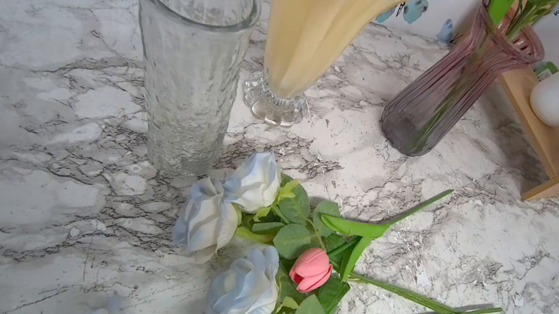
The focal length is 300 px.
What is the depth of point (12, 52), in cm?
31.2
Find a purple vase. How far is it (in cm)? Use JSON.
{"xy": [423, 112], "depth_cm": 41.4}
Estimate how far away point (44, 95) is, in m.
0.308
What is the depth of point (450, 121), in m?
0.433
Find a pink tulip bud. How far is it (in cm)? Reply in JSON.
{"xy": [313, 268], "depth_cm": 28.0}
